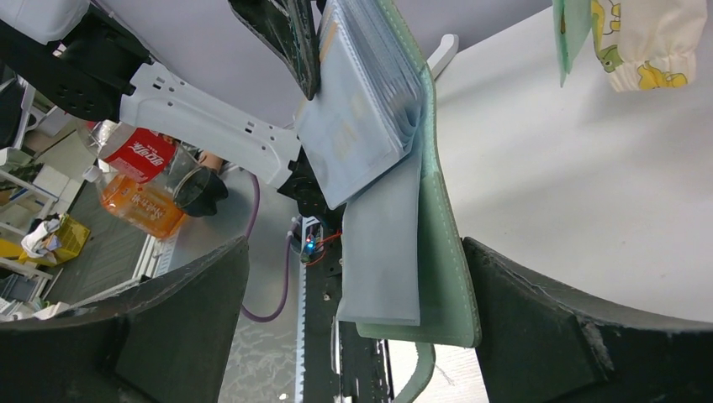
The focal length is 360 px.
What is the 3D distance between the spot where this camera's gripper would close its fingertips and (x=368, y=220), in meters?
0.019

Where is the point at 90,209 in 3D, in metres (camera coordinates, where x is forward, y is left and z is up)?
(3.433, 2.518, -0.064)

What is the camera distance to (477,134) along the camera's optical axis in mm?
533

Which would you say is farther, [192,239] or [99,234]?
[99,234]

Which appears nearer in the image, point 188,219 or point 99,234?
point 188,219

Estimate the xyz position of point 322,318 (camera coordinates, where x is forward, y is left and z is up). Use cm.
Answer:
(48.8, 4.3, -15.6)

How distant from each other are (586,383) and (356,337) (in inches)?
16.05

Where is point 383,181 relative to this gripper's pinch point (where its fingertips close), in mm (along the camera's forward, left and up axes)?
(3, -14, 26)

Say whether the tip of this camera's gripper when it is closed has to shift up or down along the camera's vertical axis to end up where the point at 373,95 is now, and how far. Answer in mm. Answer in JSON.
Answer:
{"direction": "up", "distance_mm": 56}

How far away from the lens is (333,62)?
147 mm

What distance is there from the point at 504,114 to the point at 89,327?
0.555 metres

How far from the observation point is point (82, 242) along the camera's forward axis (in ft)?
9.940

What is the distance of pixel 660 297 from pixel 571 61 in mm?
265

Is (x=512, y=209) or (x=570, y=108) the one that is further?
(x=570, y=108)

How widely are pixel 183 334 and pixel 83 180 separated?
4.830 meters

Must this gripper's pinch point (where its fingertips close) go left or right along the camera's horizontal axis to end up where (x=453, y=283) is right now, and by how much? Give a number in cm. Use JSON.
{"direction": "right", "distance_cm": 3.3}

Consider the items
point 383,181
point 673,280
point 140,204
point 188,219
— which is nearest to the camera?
point 383,181

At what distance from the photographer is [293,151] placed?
1.493 ft

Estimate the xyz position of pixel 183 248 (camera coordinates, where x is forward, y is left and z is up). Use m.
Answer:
(0.758, 0.358, -0.095)

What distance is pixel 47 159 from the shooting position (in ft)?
13.019

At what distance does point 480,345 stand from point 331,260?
1.379ft

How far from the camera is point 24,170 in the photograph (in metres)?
3.766

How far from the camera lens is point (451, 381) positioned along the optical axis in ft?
1.221

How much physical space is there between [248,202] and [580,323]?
2.330 ft

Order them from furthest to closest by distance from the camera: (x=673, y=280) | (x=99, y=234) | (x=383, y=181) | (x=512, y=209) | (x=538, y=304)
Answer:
(x=99, y=234)
(x=512, y=209)
(x=673, y=280)
(x=383, y=181)
(x=538, y=304)

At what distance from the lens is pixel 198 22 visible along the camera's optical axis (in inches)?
25.23

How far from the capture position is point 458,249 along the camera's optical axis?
117mm
